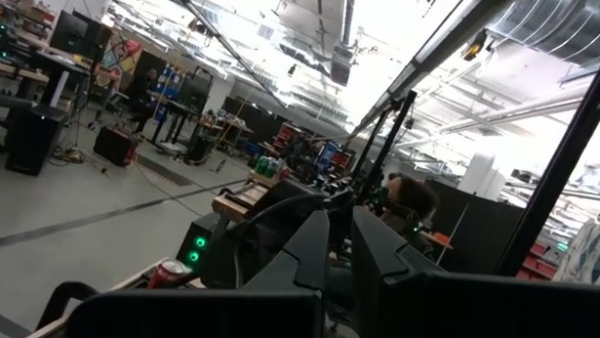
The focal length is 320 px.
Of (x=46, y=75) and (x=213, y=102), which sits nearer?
(x=46, y=75)

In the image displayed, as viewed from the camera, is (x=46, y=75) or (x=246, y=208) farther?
(x=46, y=75)

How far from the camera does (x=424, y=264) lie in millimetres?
67

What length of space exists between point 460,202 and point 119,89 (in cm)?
537.7

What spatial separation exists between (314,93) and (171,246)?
11.856 feet

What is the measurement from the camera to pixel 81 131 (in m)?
4.638

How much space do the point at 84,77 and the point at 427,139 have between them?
4979mm

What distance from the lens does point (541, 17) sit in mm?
1997

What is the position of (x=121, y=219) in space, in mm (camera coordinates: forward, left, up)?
(2856, 1624, -457)

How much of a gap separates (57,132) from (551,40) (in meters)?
4.108

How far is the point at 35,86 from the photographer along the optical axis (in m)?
3.211

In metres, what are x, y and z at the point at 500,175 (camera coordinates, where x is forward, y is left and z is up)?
(4.524, -2.887, -0.092)

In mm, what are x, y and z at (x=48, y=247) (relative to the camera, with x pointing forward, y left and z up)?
(2088, 1682, -525)

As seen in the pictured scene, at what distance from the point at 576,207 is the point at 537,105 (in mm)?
2182

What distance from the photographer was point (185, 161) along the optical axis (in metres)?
5.567

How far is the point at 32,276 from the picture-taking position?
1.796 metres

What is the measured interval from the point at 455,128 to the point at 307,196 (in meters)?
5.234

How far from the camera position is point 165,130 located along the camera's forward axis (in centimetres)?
569.1

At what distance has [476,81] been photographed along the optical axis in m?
3.906

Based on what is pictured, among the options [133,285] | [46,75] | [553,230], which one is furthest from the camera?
[553,230]

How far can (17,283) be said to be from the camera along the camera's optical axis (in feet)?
5.592

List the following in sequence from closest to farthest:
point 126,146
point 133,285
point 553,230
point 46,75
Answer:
point 133,285 < point 46,75 < point 126,146 < point 553,230

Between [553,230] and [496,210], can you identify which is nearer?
[496,210]
